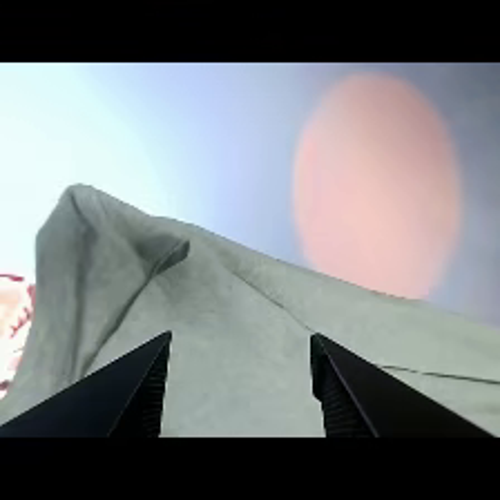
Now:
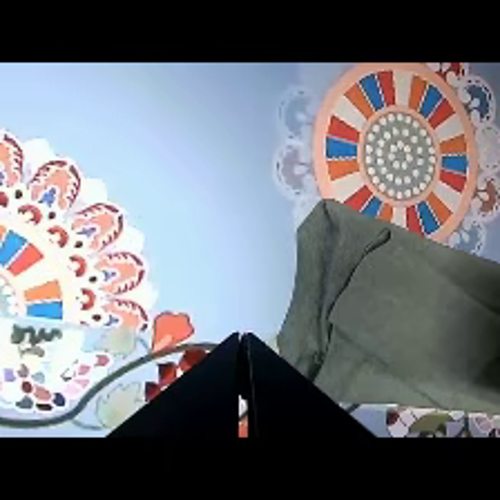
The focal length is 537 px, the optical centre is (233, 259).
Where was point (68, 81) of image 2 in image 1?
out of view
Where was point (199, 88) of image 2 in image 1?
[153, 120]
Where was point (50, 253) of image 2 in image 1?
out of view
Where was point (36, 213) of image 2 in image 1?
out of view
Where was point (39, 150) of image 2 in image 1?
out of view
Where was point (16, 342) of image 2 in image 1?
out of view
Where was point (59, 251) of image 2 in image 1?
out of view
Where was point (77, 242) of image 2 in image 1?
out of view
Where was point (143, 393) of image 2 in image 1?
out of view
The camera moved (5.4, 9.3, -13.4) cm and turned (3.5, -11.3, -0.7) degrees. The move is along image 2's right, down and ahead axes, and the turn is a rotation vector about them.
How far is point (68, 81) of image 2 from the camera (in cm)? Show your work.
Match in image 1: out of view, so can't triangulate
Depth by eye: about 48.6 cm
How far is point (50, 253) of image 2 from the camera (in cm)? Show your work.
Match in image 1: out of view, so can't triangulate
Depth by eye: about 48.2 cm
